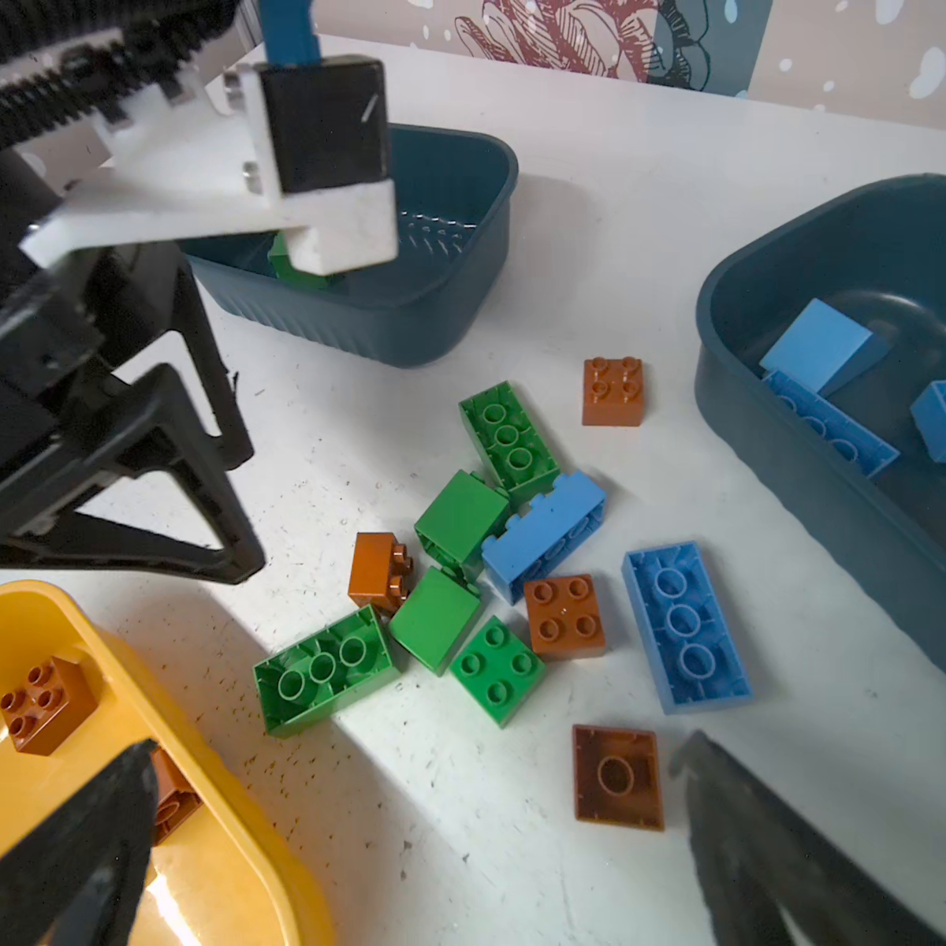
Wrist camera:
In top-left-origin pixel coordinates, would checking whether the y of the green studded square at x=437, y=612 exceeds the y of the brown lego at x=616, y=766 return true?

No.

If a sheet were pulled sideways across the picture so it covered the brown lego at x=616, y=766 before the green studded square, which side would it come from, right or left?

Right.

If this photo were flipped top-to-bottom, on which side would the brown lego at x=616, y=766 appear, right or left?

Right.

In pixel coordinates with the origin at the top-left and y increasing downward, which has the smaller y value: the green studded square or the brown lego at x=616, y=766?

The green studded square.

